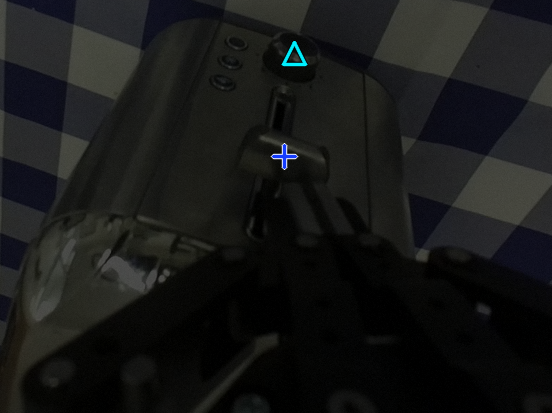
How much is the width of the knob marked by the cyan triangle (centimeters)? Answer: Approximately 2.6 centimetres.
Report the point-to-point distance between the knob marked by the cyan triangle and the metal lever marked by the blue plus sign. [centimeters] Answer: Close to 8.7 centimetres.
